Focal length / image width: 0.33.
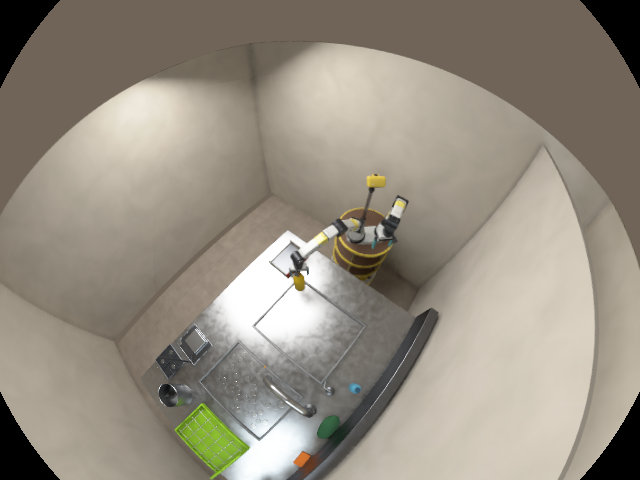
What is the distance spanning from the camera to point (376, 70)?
3.919ft

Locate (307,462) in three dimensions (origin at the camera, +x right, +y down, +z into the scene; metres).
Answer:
(-0.088, 1.562, 0.908)

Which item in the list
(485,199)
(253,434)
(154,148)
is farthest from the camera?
(154,148)

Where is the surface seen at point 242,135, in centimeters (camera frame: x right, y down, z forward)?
(-99.1, -133.6, 238.0)

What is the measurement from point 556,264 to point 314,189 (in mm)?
2598

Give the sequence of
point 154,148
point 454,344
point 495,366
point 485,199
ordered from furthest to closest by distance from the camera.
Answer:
point 154,148
point 485,199
point 454,344
point 495,366

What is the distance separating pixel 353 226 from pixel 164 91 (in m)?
2.13

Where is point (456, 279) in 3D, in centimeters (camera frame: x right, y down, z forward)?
(111.1, 32.1, 147.1)

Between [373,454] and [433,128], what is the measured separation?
6.760ft

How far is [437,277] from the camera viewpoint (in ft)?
6.88

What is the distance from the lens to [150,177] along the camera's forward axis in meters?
1.65

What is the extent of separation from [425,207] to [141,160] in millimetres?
2783

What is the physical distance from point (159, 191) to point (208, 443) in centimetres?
244.6

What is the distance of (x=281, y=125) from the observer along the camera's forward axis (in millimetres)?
2258

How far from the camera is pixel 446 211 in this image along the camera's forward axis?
1658mm

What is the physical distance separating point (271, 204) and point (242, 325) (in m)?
2.24

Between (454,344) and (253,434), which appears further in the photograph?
(253,434)

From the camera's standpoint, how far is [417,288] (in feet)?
8.65

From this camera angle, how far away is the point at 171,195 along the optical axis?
2.00m

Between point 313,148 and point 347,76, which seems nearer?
point 347,76

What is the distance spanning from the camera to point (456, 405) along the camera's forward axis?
0.51 metres

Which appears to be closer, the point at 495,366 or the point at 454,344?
the point at 495,366

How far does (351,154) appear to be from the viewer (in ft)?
6.41
